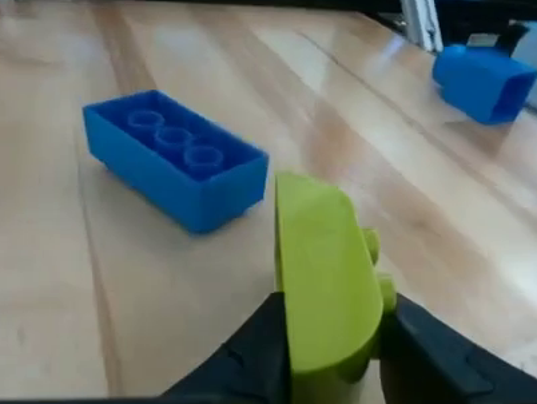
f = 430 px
The maximum extent of the blue brick near <205, 189> is roughly 68 mm.
The true width of the blue brick near <205, 189> is 36 mm.
From the lens, the blue brick near <205, 189> is about 135 mm away.
